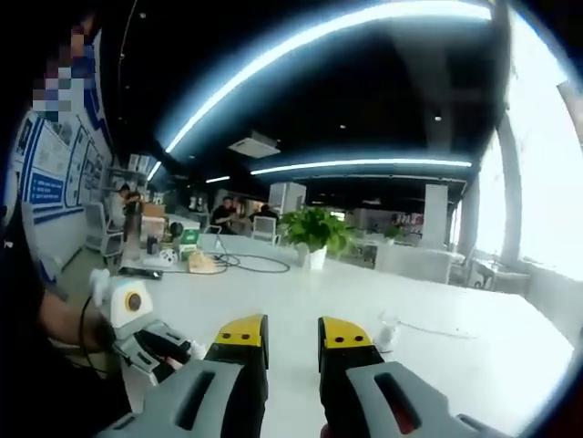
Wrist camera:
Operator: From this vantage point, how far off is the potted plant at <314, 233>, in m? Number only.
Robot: 0.907
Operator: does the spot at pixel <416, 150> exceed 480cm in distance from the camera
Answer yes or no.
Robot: No
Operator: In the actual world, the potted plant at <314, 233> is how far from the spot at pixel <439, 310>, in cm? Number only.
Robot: 63.8
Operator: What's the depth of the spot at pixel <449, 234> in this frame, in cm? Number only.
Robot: 385.8
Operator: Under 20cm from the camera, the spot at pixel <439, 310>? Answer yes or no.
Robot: No
